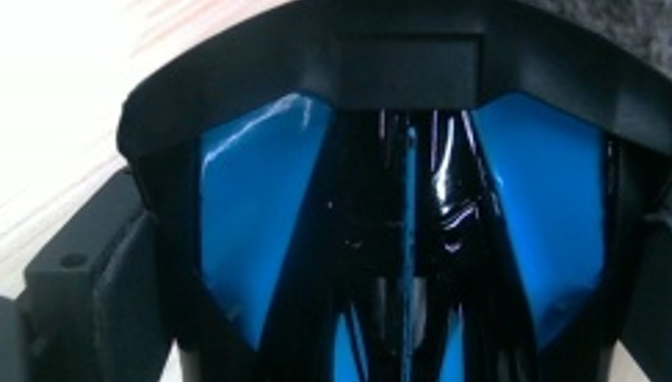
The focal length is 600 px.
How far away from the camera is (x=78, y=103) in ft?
0.97

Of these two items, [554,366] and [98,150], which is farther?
[98,150]

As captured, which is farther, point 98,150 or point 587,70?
point 98,150

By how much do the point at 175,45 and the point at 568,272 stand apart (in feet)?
0.96

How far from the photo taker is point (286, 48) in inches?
2.65

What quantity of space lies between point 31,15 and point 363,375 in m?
0.34

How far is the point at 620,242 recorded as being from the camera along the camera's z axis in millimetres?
72

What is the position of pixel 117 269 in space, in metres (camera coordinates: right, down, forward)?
(-0.024, 0.009, 0.067)

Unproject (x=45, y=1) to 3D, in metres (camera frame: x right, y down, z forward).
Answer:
(-0.171, -0.111, 0.343)

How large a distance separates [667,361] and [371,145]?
0.140 ft

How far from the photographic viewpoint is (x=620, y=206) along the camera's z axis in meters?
0.07

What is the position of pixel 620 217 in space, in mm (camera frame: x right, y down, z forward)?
(33, 3, 71)

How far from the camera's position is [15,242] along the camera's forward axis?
9.68 inches

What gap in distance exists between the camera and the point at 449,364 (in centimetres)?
7.4

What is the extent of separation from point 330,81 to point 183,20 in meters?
0.30

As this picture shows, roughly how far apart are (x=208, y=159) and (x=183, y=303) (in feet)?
0.06

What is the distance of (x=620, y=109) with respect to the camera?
68mm

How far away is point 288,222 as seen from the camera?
0.07 metres

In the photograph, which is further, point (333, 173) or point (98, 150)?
point (98, 150)

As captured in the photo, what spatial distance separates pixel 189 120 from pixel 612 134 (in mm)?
50

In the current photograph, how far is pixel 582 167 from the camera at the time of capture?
2.79 inches
